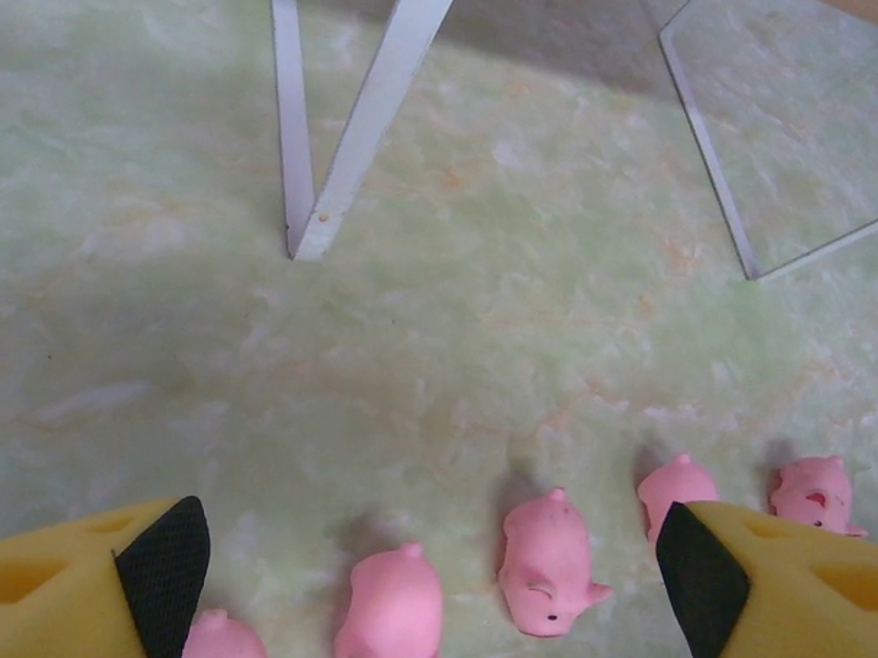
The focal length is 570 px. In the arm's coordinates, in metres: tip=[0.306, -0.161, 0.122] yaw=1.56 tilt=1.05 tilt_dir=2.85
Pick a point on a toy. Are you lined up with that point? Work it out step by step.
Toy: pixel (543, 576)
Where the gripper would land if it went straight down: (292, 545)
Gap right in the image ~ 0.080 m
Gap up in the image ~ -0.007 m
Image right, in the arm's axes = (cos(yaw), sin(yaw)) = (cos(1.56), sin(1.56)) = (0.011, 1.000)
Image up, in the arm's axes = (-sin(yaw), cos(yaw)) = (-1.000, 0.011)
Move = gap right * image right + gap up * image up = 0.080 * (0.011, 1.000) + (-0.007) * (-1.000, 0.011) = (0.008, 0.080) m
Goal = tip + move = (0.306, -0.161) + (0.008, 0.080) = (0.314, -0.081) m
Length of the move = sqrt(0.008**2 + 0.080**2) = 0.080 m
Lined up (within 0.02 m)? 0.080 >= 0.02, so no
